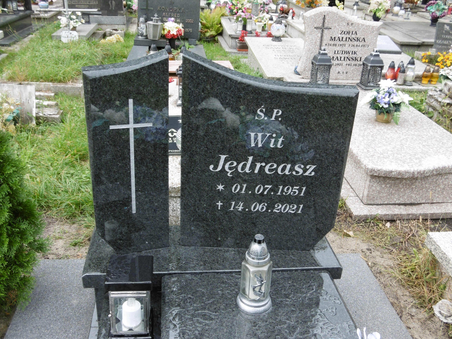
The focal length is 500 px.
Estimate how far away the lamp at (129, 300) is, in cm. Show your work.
Endpoints: (129, 254), (128, 335)
Real span: about 27.7 cm
Span in pixels = sqrt((129 - 128)^2 + (335 - 254)^2) = 81 px
Depth = focal length * real span / span in pixels = 500 * 27.7 / 81 = 171.0 cm
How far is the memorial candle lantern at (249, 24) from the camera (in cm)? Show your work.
Endpoints: (250, 13), (248, 33)
Real span: about 27.1 cm
Span in pixels = sqrt((250 - 248)^2 + (33 - 13)^2) = 20 px
Depth = focal length * real span / span in pixels = 500 * 27.1 / 20 = 677.5 cm
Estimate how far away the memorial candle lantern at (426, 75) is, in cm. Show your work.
Endpoints: (428, 65), (424, 83)
Real span: about 20.8 cm
Span in pixels = sqrt((428 - 424)^2 + (83 - 65)^2) = 18 px
Depth = focal length * real span / span in pixels = 500 * 20.8 / 18 = 577.8 cm
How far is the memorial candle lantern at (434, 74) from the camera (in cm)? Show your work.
Endpoints: (436, 65), (433, 84)
Real span: about 20.6 cm
Span in pixels = sqrt((436 - 433)^2 + (84 - 65)^2) = 19 px
Depth = focal length * real span / span in pixels = 500 * 20.6 / 19 = 542.1 cm
